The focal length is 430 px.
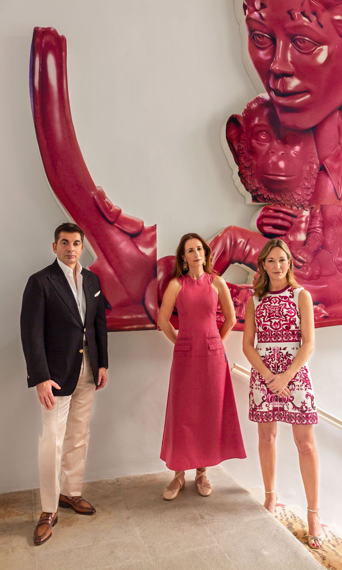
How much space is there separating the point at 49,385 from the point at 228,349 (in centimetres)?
149

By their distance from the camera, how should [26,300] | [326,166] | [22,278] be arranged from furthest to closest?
[326,166] → [22,278] → [26,300]

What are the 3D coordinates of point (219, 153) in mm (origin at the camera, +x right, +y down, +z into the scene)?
(370, -1000, 3305)

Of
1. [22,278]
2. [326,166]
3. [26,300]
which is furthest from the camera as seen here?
[326,166]

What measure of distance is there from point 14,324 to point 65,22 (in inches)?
81.8

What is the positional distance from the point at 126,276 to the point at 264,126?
1580 millimetres

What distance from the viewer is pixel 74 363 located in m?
2.49

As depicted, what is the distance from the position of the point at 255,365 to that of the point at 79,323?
3.64 feet

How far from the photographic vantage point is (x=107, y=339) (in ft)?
9.39

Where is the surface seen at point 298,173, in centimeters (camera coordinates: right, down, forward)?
(100, -88, 341)

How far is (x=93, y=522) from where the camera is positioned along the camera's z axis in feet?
8.18

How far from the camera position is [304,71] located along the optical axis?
3.37 m

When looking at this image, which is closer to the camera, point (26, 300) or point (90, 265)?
point (26, 300)

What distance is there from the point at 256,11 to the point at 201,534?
355 centimetres

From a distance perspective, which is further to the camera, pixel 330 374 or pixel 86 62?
pixel 330 374

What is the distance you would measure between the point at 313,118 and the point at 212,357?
6.87 feet

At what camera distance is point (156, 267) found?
3115mm

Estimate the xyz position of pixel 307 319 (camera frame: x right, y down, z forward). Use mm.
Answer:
(830, 207, 2641)

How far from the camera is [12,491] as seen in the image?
291 centimetres

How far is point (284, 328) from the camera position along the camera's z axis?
8.77 ft

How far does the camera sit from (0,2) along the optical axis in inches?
111

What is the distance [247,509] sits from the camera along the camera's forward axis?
2594mm

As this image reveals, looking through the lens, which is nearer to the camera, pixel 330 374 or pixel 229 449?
pixel 229 449
